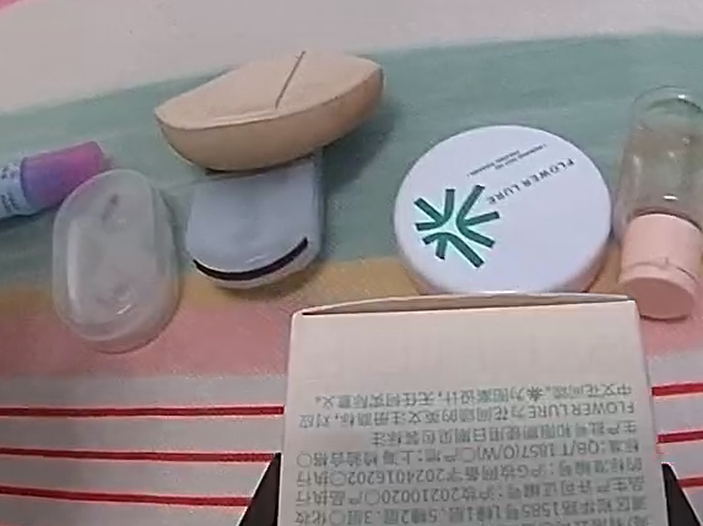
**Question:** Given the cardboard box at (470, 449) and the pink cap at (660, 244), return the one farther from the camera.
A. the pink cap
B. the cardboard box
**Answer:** A

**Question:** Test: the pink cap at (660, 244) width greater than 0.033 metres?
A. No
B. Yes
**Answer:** A

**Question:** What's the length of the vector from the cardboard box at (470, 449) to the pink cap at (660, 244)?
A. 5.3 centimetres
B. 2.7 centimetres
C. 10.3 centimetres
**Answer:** C

